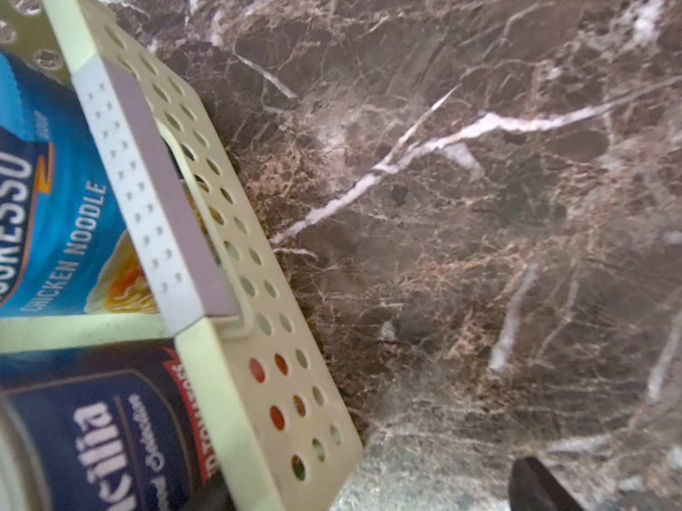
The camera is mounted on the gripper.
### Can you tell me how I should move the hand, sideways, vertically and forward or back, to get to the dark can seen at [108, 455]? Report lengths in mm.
Left: 56mm, up: 21mm, back: 10mm.

